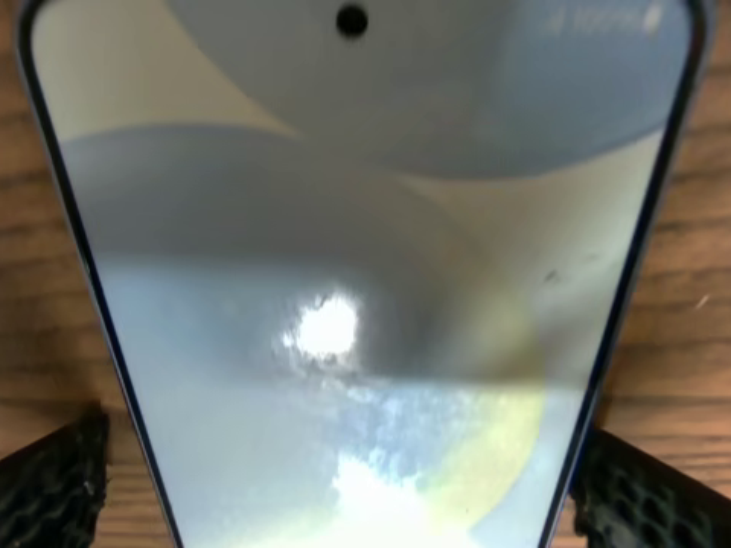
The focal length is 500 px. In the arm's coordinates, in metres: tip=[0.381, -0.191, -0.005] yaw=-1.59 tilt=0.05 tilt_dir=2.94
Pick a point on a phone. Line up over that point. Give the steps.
Phone: pixel (360, 172)
Going straight down, the gripper lands at: (340, 450)
Gap right in the picture: about 0.002 m
Gap up in the picture: about 0.056 m
Picture right, in the arm's axes = (cos(yaw), sin(yaw)) = (cos(-1.59), sin(-1.59)) = (-0.019, -1.000)
Picture up, in the arm's axes = (-sin(yaw), cos(yaw)) = (1.000, -0.019)
Move = gap right * picture right + gap up * picture up = 0.002 * (-0.019, -1.000) + 0.056 * (1.000, -0.019) = (0.056, -0.003) m
Goal = tip + move = (0.381, -0.191) + (0.056, -0.003) = (0.437, -0.194) m
Distance to move = sqrt(0.056^2 + (-0.003)^2) = 0.056 m
Already lined up (within 0.02 m)? 0.056 >= 0.02, so no
